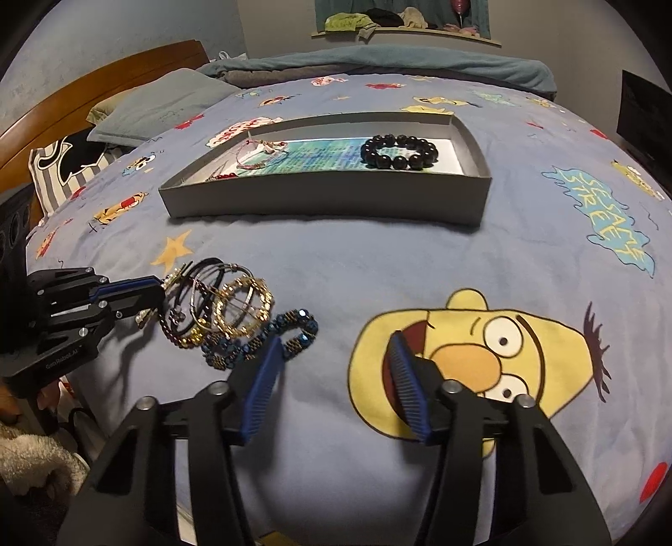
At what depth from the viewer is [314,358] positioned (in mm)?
125

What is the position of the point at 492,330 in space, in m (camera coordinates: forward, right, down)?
(0.114, 0.084, 0.029)

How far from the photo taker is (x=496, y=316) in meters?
0.117

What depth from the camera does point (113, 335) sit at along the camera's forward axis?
16.0cm

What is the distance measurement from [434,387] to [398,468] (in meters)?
0.049

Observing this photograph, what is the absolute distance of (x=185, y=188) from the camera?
7.81 inches

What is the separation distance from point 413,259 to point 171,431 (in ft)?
0.472

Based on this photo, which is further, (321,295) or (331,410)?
(321,295)

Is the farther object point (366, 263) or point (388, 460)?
point (366, 263)

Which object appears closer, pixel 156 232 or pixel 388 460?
pixel 388 460

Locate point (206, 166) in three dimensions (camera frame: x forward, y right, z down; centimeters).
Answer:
(27.8, -15.9, -13.7)

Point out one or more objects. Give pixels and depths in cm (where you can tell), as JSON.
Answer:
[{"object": "blue beaded bracelet", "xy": [260, 342]}, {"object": "blue cartoon-print blanket", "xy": [462, 261], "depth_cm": 13.9}, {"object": "wooden headboard", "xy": [104, 84]}]

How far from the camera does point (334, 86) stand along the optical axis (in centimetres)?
68.2

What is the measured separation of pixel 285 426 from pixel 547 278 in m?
0.170

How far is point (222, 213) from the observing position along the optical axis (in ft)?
0.689

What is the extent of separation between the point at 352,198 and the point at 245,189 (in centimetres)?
8.3

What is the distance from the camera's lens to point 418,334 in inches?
4.81

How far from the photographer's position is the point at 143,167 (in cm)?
45.4
